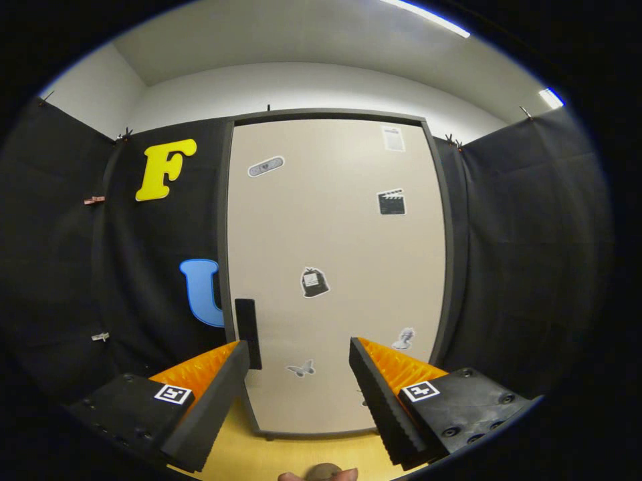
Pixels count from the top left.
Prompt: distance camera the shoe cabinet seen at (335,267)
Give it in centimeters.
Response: 33.2 cm.

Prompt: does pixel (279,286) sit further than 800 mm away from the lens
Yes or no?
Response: No.

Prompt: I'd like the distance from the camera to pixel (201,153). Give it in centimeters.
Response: 76.2 cm.

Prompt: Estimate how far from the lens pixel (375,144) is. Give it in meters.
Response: 0.345 m.

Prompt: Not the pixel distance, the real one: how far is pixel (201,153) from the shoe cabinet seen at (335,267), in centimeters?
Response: 82.3 cm.

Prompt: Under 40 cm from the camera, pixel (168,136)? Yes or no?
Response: No.

